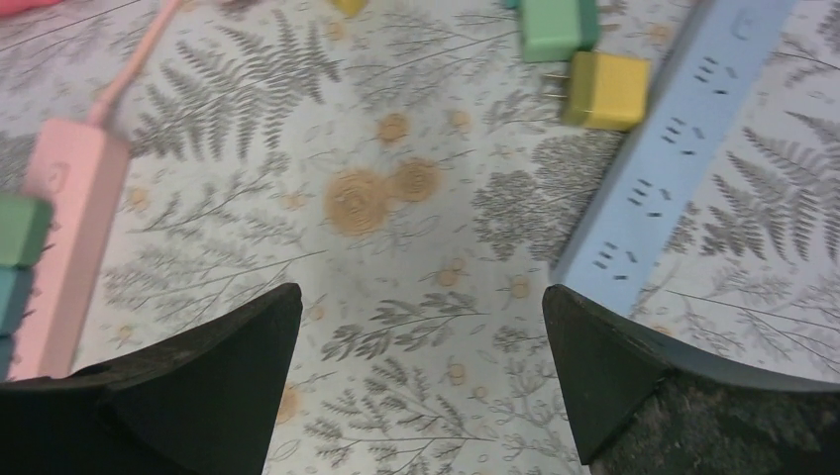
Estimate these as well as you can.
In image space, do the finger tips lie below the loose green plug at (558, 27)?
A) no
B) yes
B
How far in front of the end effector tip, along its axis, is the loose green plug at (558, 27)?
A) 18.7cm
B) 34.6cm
A
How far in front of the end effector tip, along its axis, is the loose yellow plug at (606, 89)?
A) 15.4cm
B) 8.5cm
A
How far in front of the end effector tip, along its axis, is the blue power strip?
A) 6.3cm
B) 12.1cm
B
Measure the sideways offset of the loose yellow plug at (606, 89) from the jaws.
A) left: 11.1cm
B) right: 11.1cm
B
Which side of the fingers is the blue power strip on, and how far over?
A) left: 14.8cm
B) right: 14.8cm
B
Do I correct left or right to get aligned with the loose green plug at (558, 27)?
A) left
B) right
B
